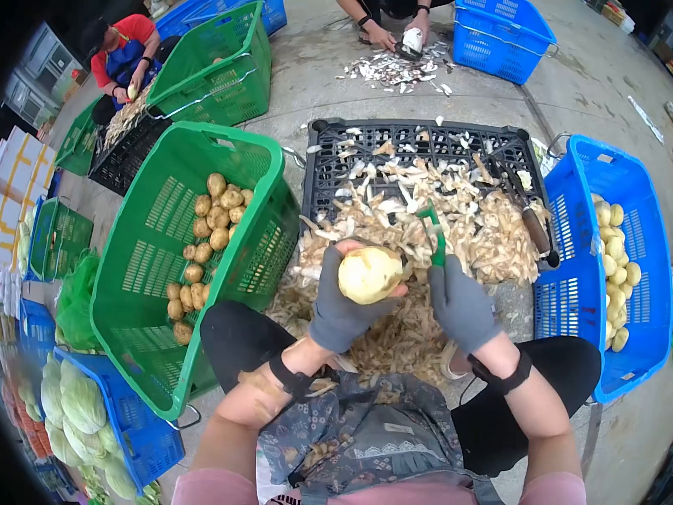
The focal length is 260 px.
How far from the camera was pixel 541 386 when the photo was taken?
0.20 m

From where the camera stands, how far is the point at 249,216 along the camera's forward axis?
0.44 metres

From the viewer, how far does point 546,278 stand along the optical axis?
0.57 meters

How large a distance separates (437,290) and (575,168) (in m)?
0.52

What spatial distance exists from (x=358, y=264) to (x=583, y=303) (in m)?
0.58

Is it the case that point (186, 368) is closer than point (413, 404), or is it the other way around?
point (186, 368)

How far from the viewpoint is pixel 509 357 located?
0.23 metres

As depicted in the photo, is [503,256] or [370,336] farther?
[370,336]

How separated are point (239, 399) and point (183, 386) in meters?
0.23

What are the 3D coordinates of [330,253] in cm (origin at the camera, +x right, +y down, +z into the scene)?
(-0.6, 0.1, 26.2)

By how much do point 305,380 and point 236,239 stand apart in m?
0.27

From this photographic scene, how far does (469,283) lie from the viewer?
0.899 feet

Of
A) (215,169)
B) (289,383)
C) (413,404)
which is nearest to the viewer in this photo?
(289,383)

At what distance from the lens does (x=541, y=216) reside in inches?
17.17

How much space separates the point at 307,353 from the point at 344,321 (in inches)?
2.39

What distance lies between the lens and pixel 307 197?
1.669ft

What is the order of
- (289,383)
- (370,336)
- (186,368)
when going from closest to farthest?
1. (289,383)
2. (186,368)
3. (370,336)

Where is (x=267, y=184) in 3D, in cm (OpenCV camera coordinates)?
(-13.0, -12.4, 45.4)

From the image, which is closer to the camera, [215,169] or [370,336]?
[370,336]

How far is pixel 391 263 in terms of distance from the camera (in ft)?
0.82

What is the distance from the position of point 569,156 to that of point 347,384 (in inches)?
30.77

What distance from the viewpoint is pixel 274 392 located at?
0.28m

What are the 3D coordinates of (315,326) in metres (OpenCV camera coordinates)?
(-0.025, 0.084, 0.285)
